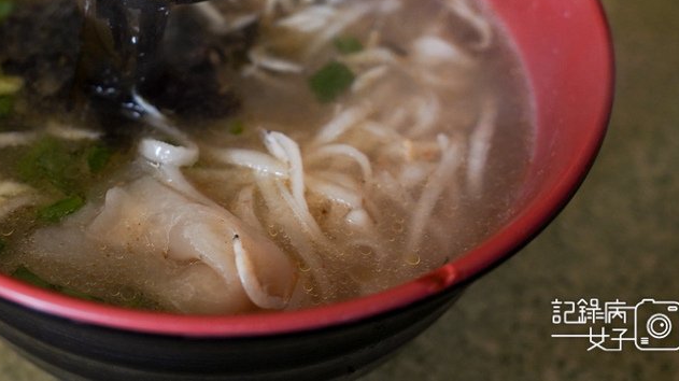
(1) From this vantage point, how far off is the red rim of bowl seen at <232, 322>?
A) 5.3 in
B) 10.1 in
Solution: B
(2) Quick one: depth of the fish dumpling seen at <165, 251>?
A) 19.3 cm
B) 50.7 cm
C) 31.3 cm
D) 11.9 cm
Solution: C
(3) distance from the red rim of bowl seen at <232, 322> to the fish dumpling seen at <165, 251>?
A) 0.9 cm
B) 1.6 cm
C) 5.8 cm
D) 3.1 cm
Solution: C
